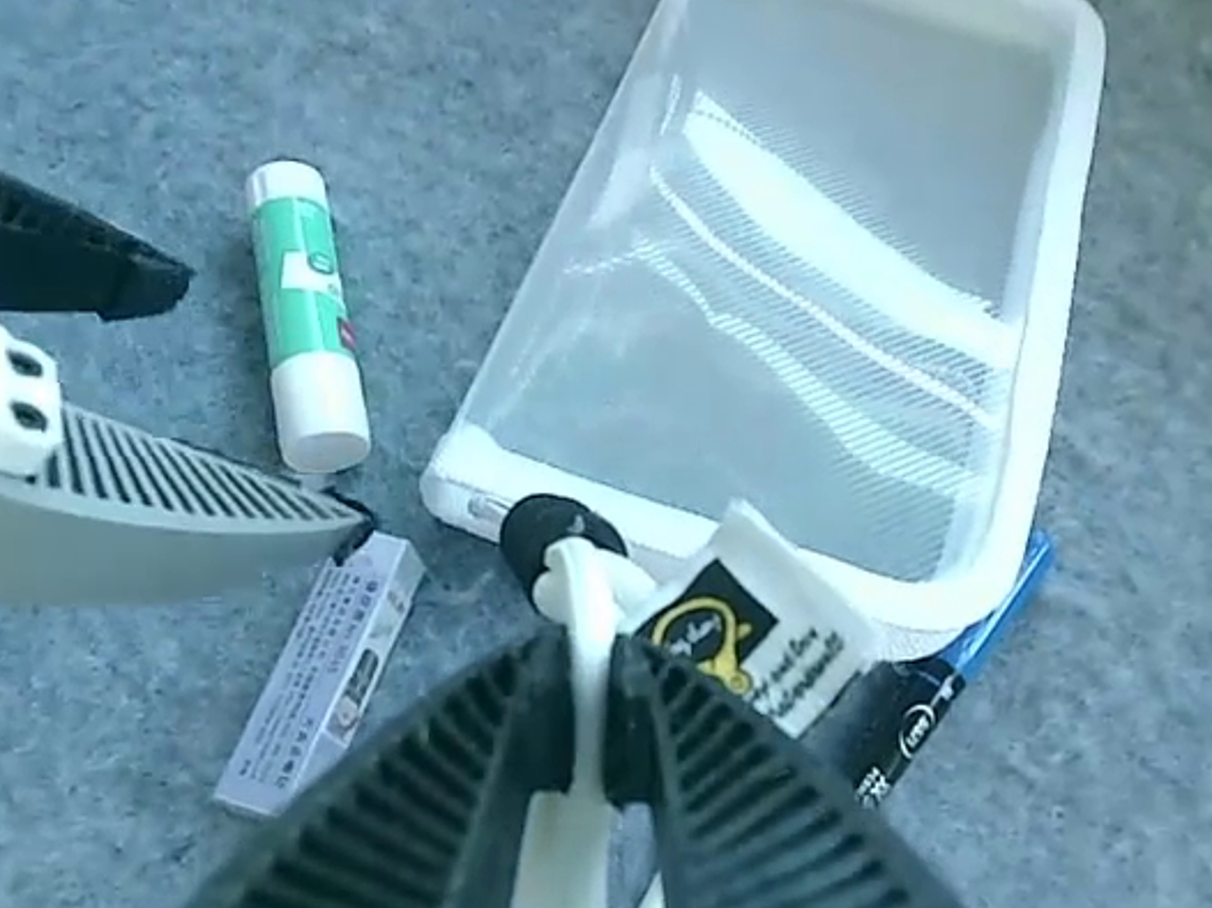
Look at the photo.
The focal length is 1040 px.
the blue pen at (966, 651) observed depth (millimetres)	225
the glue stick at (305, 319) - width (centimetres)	1.9
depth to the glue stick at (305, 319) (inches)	9.6
